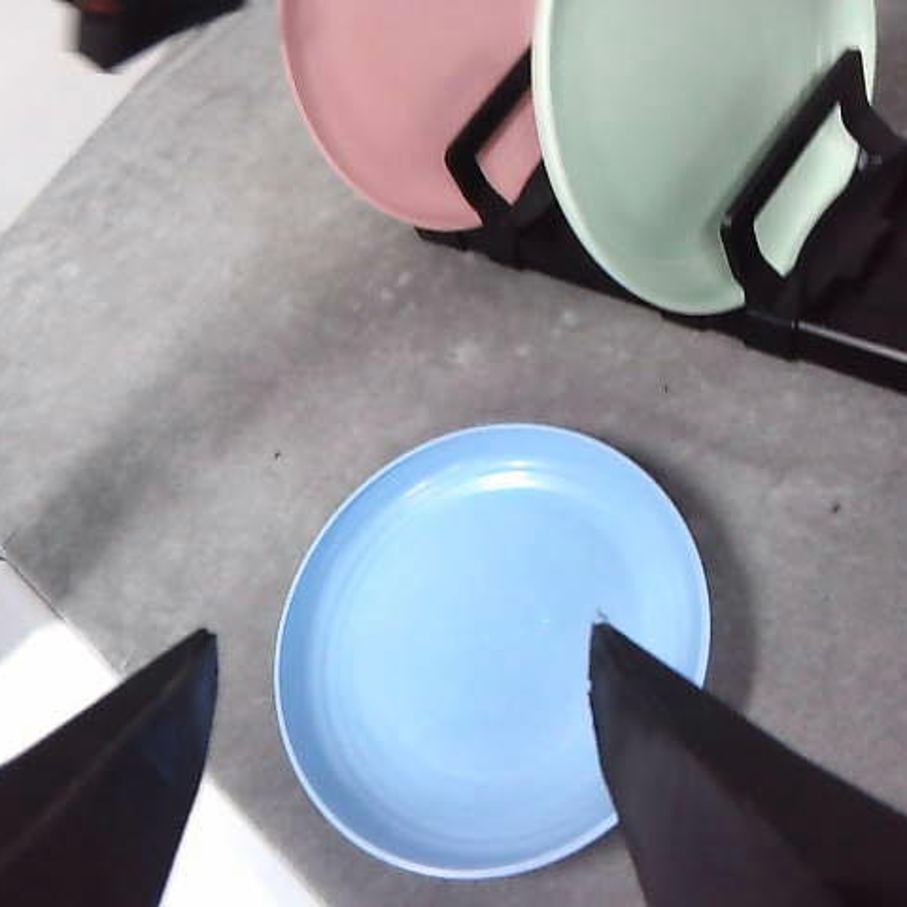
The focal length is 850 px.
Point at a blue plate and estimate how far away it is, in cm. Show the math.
Position in the image: (494, 643)
Edge pixels: (361, 849), (610, 447)
Apparent size = sqrt((610 - 361)^2 + (849 - 447)^2) = 473 px
Physical size ≈ 19.8 cm
Depth = focal length * physical size / apparent size = 850 * 19.8 / 473 = 35.6 cm
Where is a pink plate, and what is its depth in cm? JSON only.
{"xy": [395, 93], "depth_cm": 48.2}
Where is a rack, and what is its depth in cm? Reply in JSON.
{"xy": [894, 282], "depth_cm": 38.2}
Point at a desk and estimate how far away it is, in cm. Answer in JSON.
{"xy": [118, 341], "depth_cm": 65.4}
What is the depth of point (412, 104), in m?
0.488
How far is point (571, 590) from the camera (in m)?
0.377
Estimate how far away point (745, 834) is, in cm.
7.6
